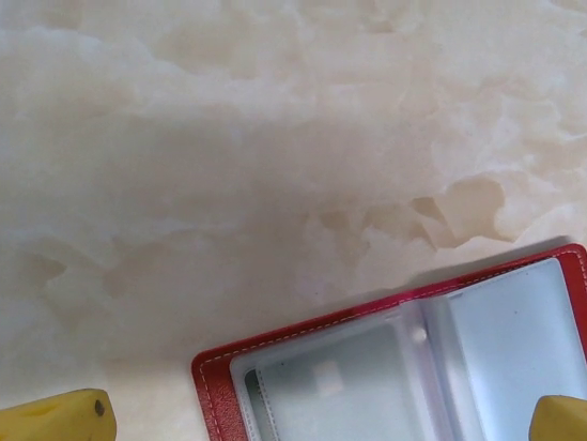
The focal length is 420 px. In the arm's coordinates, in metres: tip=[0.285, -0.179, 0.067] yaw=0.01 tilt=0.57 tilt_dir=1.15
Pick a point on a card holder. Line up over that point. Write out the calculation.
Card holder: at (412, 407)
Where the gripper would land: (282, 367)
Gap right in the image ≈ 0.049 m
Gap up in the image ≈ -0.016 m
Image right, in the arm's axes = (cos(yaw), sin(yaw)) = (cos(0.01), sin(0.01)) = (1.000, 0.010)
Image up, in the arm's axes = (-sin(yaw), cos(yaw)) = (-0.010, 1.000)
Move = gap right × image right + gap up × image up = 0.049 × (1.000, 0.010) + (-0.016) × (-0.010, 1.000) = (0.049, -0.016) m
New position = tip + move = (0.285, -0.179) + (0.049, -0.016) = (0.334, -0.195) m
Distance to move = √(0.049² + (-0.016)²) = 0.052 m
Already lined up (within 0.02 m)? 0.052 ≥ 0.02, so no
